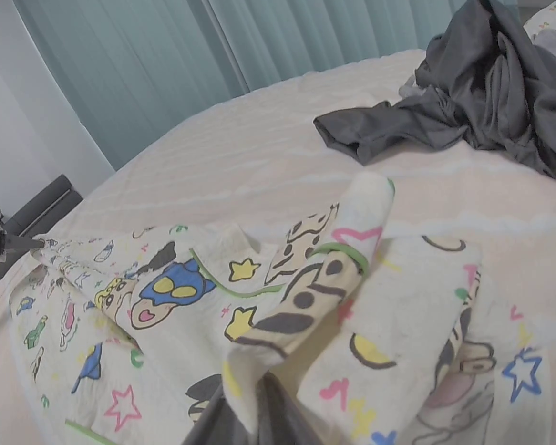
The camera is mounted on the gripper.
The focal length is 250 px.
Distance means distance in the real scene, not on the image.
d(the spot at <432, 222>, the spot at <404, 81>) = 45.0 centimetres
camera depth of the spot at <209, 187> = 35.2 centimetres
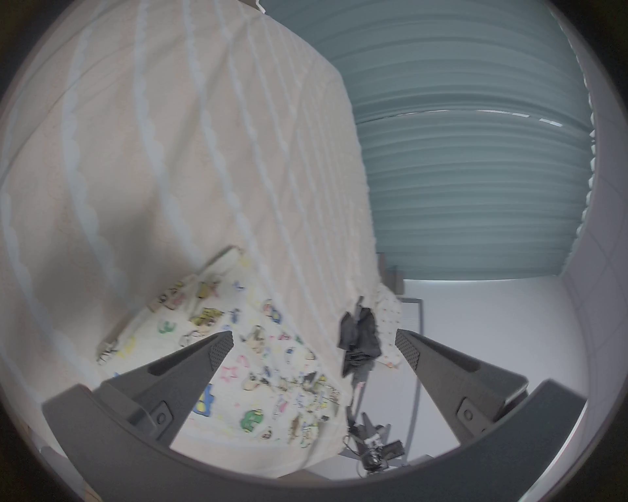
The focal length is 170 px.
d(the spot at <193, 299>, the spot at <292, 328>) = 20.6 centimetres
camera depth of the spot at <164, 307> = 11.3 centimetres
